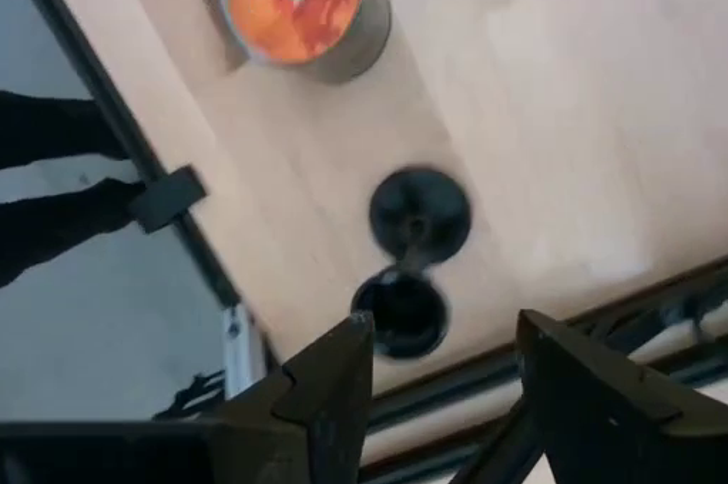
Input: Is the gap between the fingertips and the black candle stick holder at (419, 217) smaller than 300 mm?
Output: yes
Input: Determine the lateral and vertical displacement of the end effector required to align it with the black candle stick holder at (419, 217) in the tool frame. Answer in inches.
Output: right: 0.1 in and down: 1.4 in
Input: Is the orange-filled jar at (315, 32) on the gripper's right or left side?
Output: left
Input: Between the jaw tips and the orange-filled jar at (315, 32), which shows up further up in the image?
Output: the orange-filled jar at (315, 32)
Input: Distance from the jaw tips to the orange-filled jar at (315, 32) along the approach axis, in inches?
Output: approx. 5.5 in
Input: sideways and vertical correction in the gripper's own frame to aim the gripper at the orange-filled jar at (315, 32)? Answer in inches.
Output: left: 2.0 in and up: 3.0 in
